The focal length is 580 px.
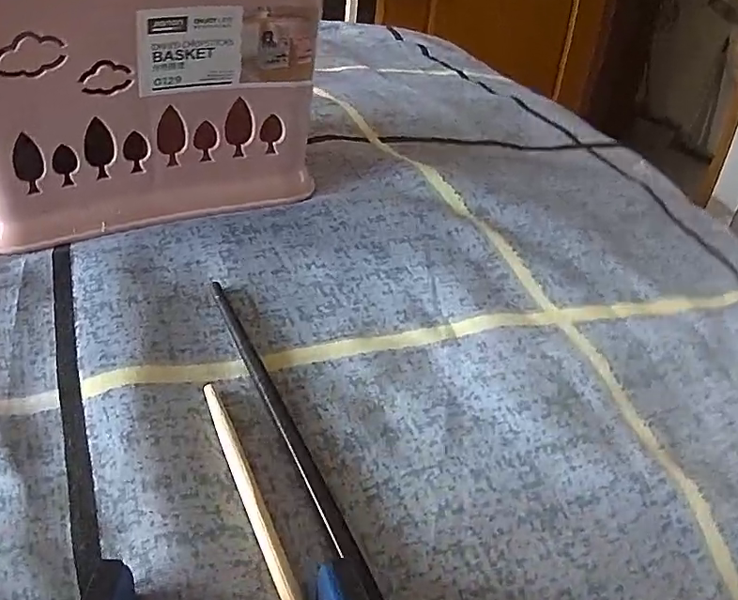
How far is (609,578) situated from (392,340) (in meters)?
0.097

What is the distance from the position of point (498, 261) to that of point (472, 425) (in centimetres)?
8.9

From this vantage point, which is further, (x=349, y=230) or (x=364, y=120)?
(x=364, y=120)

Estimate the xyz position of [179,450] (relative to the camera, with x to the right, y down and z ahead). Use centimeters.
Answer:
(-4.7, 3.7, 13.6)

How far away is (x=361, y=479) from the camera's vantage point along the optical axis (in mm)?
141

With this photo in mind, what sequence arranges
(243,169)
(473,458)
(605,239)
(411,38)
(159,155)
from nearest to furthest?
(473,458) → (159,155) → (243,169) → (605,239) → (411,38)

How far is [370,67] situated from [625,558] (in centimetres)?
40.6

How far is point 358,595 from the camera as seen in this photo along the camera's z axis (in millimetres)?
92

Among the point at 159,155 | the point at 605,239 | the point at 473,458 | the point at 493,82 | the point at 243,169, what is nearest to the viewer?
the point at 473,458

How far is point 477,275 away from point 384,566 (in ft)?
0.411

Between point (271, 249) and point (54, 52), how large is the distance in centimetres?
10.8

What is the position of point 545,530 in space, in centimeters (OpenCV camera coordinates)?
(4.9, 5.7, 13.9)

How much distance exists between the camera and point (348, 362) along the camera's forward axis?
17.3cm

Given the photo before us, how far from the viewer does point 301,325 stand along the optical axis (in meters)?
0.183

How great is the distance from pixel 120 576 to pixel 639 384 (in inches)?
7.01

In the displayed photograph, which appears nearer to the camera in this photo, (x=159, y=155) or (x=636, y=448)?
(x=636, y=448)

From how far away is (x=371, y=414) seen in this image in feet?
0.521

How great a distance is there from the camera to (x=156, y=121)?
204 mm

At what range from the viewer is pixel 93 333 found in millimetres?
162

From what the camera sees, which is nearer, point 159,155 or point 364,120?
point 159,155

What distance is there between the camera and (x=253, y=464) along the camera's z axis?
138 mm

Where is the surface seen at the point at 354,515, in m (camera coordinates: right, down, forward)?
(-0.002, 0.051, 0.132)

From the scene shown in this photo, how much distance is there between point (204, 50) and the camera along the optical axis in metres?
0.195
